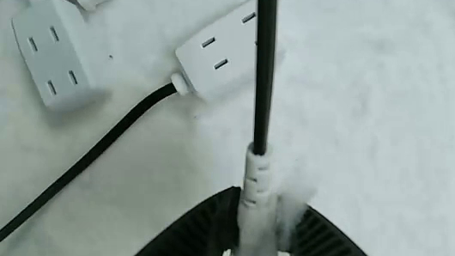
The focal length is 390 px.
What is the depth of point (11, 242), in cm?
20.2
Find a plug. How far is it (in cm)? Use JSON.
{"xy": [49, 28], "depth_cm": 18.0}
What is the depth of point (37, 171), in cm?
20.2
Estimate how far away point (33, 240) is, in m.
0.201
